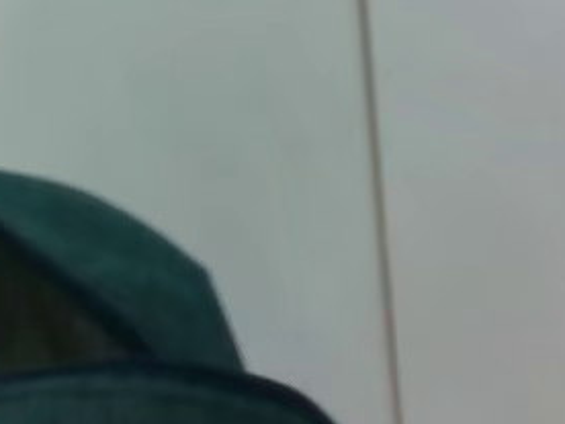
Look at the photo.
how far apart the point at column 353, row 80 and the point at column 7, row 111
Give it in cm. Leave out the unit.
20.4
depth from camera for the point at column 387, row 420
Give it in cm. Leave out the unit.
50.2
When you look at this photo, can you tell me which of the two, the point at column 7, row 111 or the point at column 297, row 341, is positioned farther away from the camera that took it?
point at column 7, row 111
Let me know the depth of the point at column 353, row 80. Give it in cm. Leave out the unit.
48.4
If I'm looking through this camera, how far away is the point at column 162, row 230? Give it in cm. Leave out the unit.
55.6
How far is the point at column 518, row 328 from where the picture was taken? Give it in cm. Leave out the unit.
46.1
